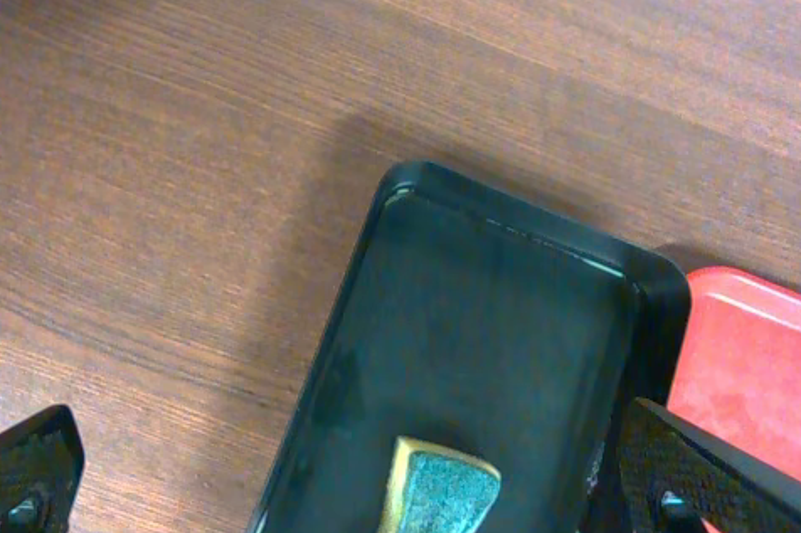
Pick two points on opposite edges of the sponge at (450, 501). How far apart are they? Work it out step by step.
Real size ~ 5.3 cm
Edge pixels: (387, 488), (488, 509)
Size in pixels = sqrt((488 - 387)**2 + (509 - 488)**2) = 103 px
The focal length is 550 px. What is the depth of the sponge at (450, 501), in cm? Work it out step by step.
Distance = focal length * real size / size in pixels = 550 * 5.3 / 103 = 28.3 cm
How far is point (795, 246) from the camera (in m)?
0.364
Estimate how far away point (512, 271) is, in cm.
33.6
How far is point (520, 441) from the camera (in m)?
0.319
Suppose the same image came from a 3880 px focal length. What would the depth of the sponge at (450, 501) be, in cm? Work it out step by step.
Distance = focal length * real size / size in pixels = 3880 * 5.3 / 103 = 199.7 cm
